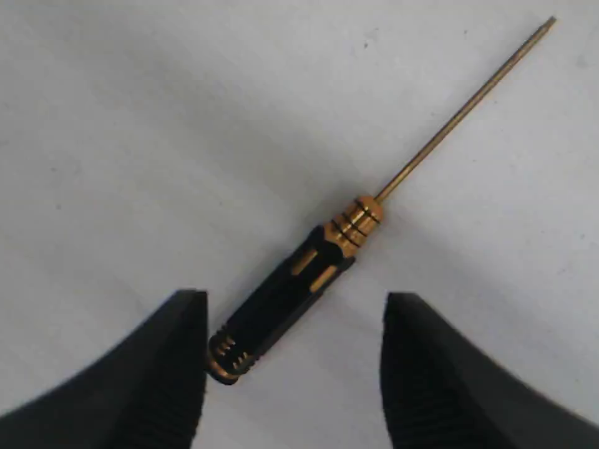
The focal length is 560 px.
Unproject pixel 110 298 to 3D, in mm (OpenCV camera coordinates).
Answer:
(-72, 28, 212)

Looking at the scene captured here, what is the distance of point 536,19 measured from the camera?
17.7 centimetres

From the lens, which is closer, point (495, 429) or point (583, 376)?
point (495, 429)

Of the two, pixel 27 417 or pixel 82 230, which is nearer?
pixel 27 417

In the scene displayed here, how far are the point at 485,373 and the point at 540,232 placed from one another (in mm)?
119

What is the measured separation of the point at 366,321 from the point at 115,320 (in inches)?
3.75

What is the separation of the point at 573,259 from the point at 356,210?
74 mm

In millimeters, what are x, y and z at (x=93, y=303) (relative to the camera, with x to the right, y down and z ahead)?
(-79, 30, 213)

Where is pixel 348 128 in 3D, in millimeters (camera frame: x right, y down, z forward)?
(17, -33, 190)

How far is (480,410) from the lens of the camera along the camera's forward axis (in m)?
0.074

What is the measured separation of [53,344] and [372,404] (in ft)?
0.409

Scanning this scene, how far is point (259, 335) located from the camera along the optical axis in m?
0.191

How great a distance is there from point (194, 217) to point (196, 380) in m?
0.100

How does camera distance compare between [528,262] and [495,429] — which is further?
[528,262]

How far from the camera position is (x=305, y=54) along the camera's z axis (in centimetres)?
18.7

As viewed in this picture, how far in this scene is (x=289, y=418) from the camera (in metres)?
0.213

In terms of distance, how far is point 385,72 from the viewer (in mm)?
186

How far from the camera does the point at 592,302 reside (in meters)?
0.192

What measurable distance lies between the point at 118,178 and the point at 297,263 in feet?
0.244

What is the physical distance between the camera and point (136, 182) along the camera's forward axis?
0.664 ft

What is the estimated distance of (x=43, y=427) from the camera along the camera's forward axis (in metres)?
0.065
